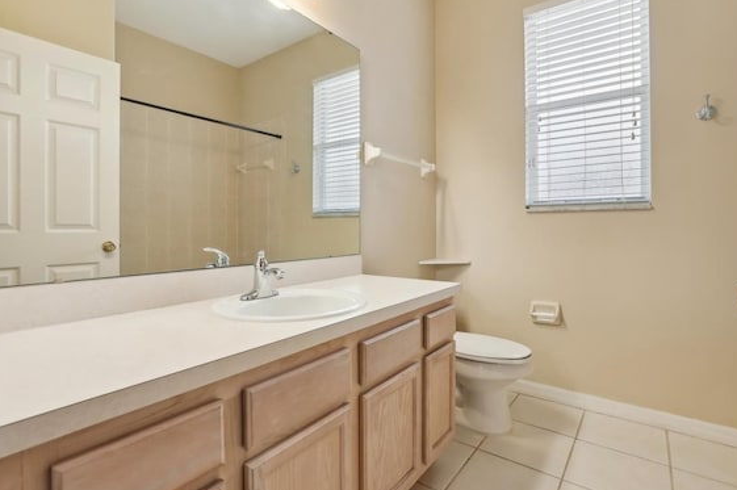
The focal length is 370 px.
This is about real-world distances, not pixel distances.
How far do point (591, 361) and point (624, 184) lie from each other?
3.29ft

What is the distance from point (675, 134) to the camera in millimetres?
1791

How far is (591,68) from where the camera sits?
200cm

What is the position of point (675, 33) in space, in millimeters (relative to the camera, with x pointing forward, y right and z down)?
(1770, 1542, -1061)

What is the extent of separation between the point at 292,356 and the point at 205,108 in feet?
3.06

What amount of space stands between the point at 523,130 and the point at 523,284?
0.95m

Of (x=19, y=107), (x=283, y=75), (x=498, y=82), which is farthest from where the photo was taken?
(x=498, y=82)

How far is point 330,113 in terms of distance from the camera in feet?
5.82

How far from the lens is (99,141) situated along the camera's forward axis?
102 cm

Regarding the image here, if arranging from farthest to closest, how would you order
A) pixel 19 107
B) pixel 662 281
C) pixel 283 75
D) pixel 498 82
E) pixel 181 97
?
pixel 498 82 → pixel 662 281 → pixel 283 75 → pixel 181 97 → pixel 19 107

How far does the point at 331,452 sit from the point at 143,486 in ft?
1.54

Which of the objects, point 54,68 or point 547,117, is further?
point 547,117

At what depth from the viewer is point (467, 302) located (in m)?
2.47

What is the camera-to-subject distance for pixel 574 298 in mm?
2101

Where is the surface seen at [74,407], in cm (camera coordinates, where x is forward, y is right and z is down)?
(53, -41, 23)

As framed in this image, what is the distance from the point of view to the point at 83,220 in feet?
3.29

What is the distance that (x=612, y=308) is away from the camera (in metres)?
2.00

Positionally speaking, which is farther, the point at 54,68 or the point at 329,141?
the point at 329,141

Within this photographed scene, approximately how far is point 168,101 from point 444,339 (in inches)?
52.3

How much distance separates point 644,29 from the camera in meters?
1.85

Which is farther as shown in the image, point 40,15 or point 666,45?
point 666,45

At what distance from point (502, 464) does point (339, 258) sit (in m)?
1.18

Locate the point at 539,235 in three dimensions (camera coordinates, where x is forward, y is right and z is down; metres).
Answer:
(2.19, 1.03, -0.06)
